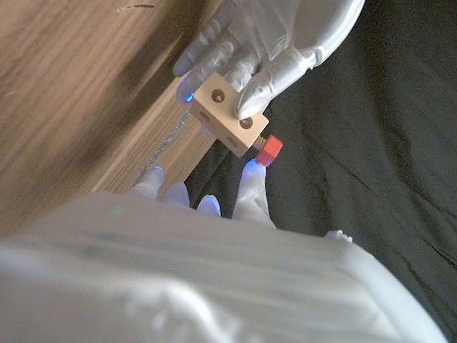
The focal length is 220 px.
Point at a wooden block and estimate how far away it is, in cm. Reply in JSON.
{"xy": [215, 100], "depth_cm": 19.1}
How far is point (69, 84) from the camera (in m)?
0.168
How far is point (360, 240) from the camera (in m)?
0.595
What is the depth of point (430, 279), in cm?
58.3
